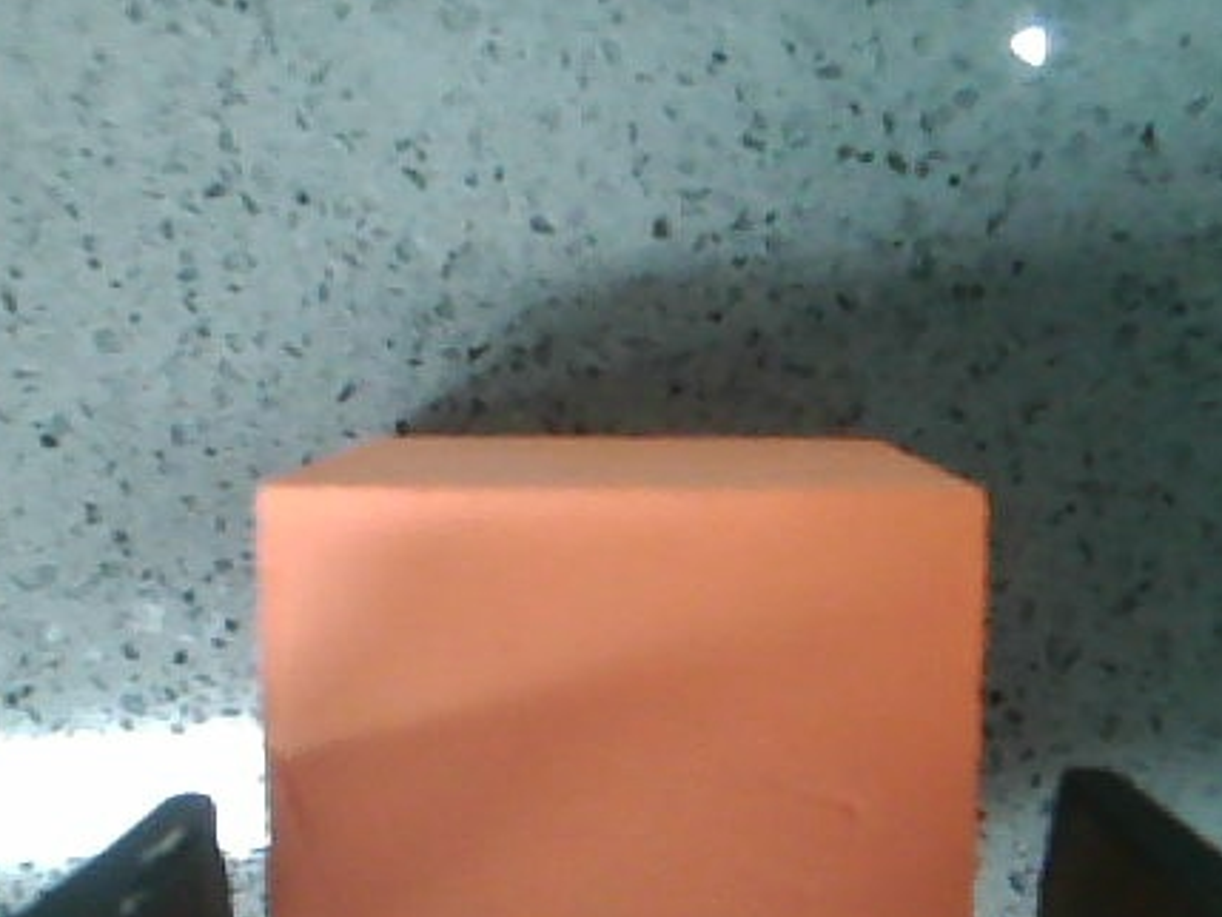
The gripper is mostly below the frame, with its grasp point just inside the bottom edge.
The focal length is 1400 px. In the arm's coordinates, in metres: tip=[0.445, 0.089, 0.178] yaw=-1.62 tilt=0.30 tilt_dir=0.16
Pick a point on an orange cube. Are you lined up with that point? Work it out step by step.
Orange cube: pixel (622, 707)
Where the gripper would land: (672, 880)
Offset right in the picture: about -0.004 m
Offset up in the picture: about 0.015 m
Picture right, in the arm's axes = (cos(yaw), sin(yaw)) = (cos(-1.62), sin(-1.62)) = (-0.049, -0.999)
Picture up, in the arm's axes = (-sin(yaw), cos(yaw)) = (0.999, -0.049)
Move = offset right * picture right + offset up * picture up = -0.004 * (-0.049, -0.999) + 0.015 * (0.999, -0.049) = (0.015, 0.003) m
New position = tip + move = (0.445, 0.089) + (0.015, 0.003) = (0.460, 0.092) m
Distance to move = sqrt(0.015^2 + 0.003^2) = 0.015 m
Lined up (within 0.02 m)? 0.015 < 0.02, so yes
